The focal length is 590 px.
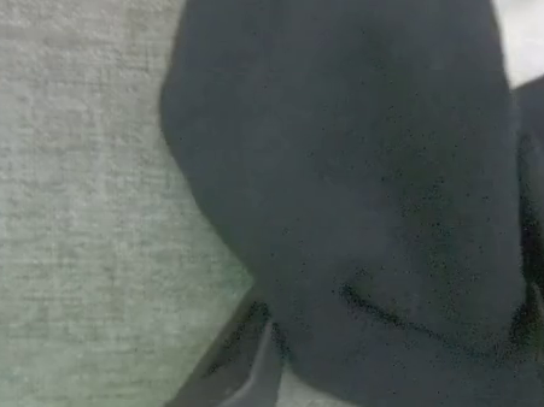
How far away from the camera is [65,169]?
0.340ft

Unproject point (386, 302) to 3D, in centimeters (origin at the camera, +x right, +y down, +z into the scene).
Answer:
(2.0, 1.8, 10.4)

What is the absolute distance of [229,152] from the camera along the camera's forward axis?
0.105 meters

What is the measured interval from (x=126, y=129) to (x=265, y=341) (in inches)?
1.65

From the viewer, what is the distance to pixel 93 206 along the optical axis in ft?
0.338

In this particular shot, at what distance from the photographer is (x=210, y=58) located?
107 mm

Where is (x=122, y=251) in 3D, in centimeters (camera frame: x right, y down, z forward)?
(-2.4, 0.8, 10.2)

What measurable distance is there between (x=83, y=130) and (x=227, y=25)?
0.029 meters

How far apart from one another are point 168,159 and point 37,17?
30 millimetres

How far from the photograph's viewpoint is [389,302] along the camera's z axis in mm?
103

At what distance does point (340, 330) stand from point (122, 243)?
3.9cm

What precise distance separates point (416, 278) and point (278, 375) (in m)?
0.028

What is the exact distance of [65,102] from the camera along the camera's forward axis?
4.13 inches

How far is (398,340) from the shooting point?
10.6 centimetres

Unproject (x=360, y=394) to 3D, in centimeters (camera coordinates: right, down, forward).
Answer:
(1.6, 3.5, 10.6)

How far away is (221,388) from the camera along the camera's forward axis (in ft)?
0.278

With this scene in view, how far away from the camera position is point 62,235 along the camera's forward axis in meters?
0.102

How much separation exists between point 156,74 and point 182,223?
0.026 m
